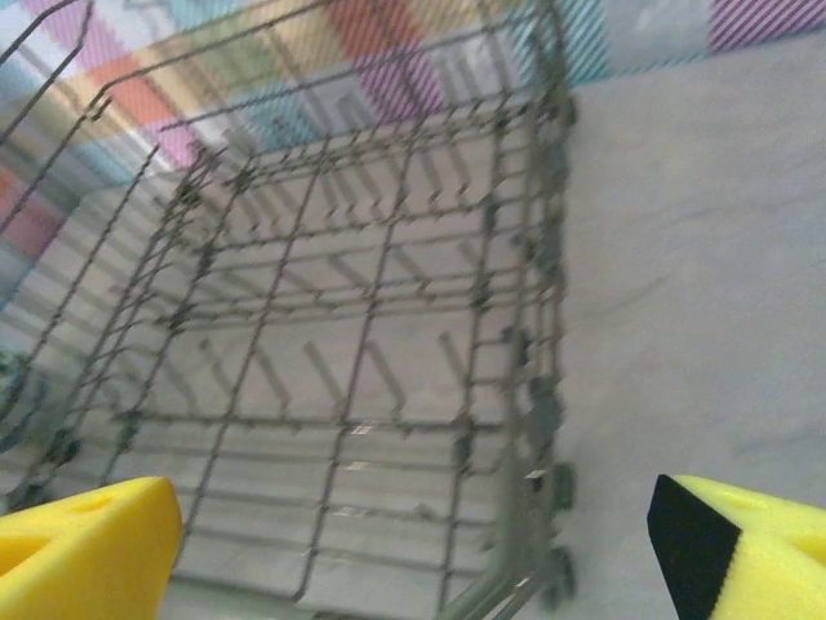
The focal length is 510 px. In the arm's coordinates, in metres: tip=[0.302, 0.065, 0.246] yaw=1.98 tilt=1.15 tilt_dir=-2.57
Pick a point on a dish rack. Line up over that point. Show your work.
Dish rack: pixel (307, 332)
Where the gripper would land: (513, 586)
Gap right in the image ≈ -0.187 m
Gap up in the image ≈ 0.240 m
Image right, in the arm's axes = (cos(yaw), sin(yaw)) = (cos(1.98), sin(1.98)) = (-0.398, 0.917)
Image up, in the arm's axes = (-sin(yaw), cos(yaw)) = (-0.917, -0.398)
Move = gap right * image right + gap up * image up = -0.187 * (-0.398, 0.917) + 0.240 * (-0.917, -0.398) = (-0.146, -0.267) m
Goal = tip + move = (0.302, 0.065) + (-0.146, -0.267) = (0.156, -0.202) m
Distance to move = sqrt((-0.146)^2 + (-0.267)^2) = 0.304 m
Lined up before moving (within 0.02 m)? 0.304 >= 0.02, so no
